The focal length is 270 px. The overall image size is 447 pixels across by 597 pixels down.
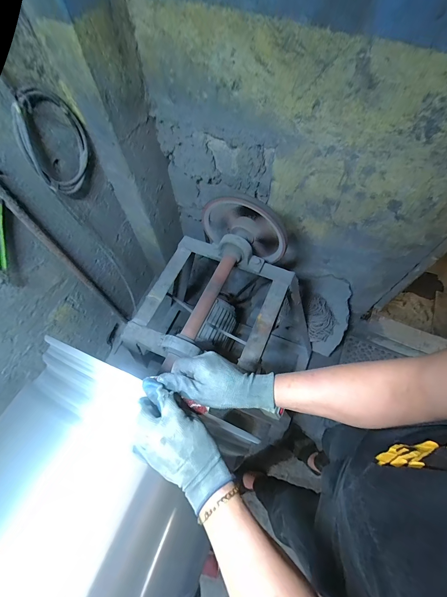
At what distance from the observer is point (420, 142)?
0.582 metres

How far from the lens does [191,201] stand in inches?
41.10

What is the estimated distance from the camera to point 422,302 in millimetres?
1261

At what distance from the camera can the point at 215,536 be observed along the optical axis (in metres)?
0.281

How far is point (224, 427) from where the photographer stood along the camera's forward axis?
1.348ft

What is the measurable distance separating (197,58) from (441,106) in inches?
21.19

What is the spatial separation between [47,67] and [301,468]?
1417mm

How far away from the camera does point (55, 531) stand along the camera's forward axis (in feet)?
1.069

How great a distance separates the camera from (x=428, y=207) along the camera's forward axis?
2.239ft

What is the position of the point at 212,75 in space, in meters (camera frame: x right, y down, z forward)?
(-0.026, -0.533, 0.666)

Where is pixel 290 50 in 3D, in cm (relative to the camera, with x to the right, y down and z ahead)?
(13.8, -50.4, 55.9)

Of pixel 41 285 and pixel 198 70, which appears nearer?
pixel 198 70

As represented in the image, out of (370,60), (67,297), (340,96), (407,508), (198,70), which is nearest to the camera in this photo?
(407,508)

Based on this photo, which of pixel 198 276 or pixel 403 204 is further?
pixel 198 276

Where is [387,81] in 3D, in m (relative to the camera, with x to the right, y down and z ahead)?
(0.325, -0.424, 0.527)

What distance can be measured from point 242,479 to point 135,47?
1.350 metres

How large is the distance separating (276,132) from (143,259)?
766 mm

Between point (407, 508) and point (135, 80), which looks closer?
point (407, 508)

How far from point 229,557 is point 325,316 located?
2.952 feet

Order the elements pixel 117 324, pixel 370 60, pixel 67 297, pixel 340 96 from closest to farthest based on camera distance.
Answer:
pixel 370 60, pixel 340 96, pixel 67 297, pixel 117 324

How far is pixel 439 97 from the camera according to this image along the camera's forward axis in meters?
0.515

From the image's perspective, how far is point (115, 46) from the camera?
24.87 inches

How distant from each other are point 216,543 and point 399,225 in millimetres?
853
